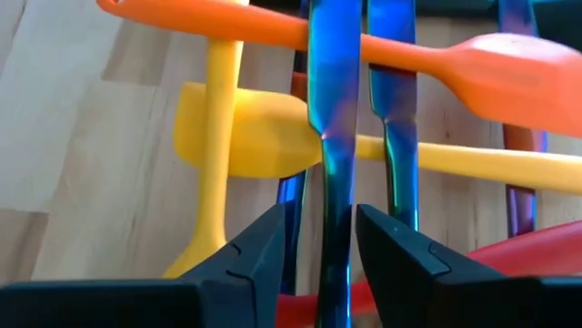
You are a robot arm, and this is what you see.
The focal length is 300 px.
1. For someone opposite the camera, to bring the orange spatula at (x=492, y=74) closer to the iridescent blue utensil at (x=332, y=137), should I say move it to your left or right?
right
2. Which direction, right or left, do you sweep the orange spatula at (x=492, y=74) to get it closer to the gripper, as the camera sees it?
left
